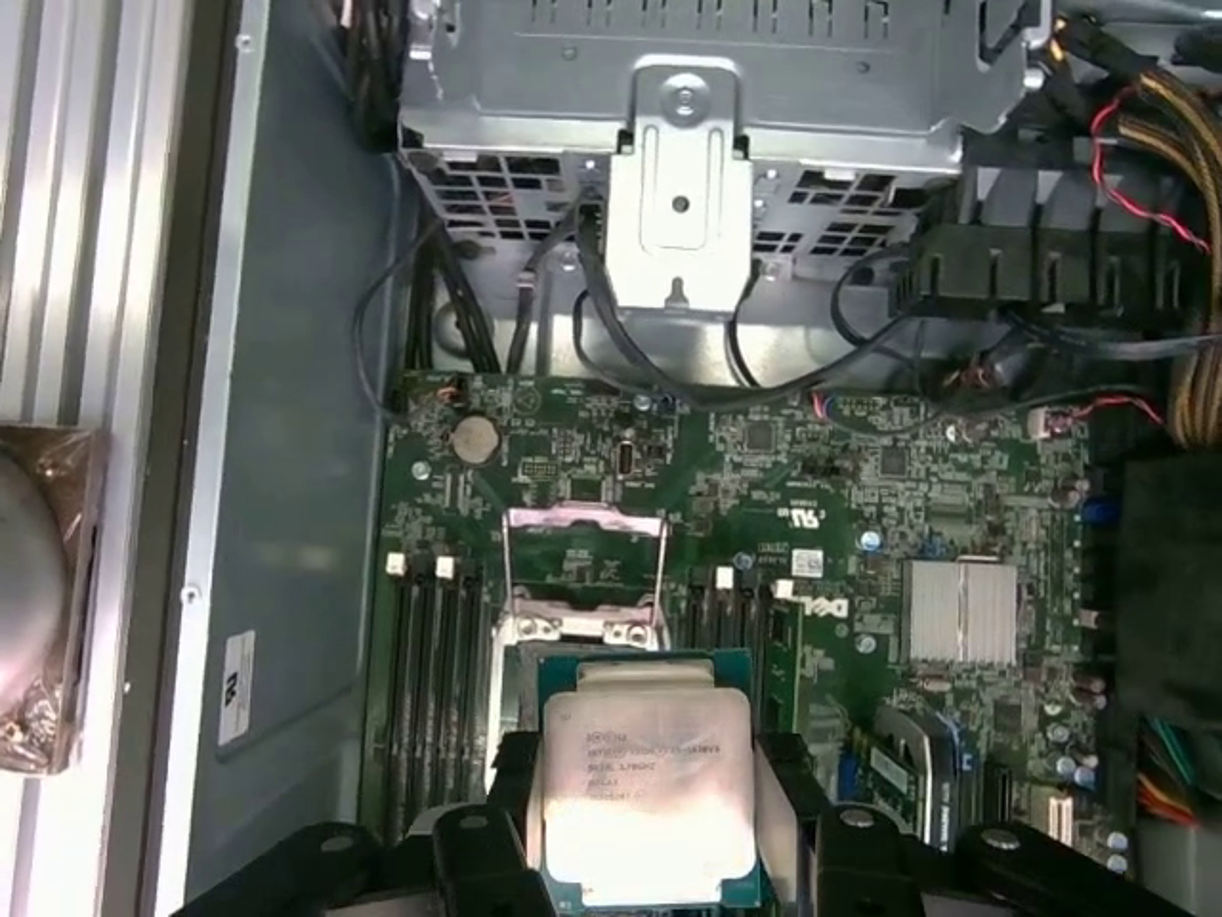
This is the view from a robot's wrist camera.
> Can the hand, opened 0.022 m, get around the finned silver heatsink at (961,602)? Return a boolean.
false
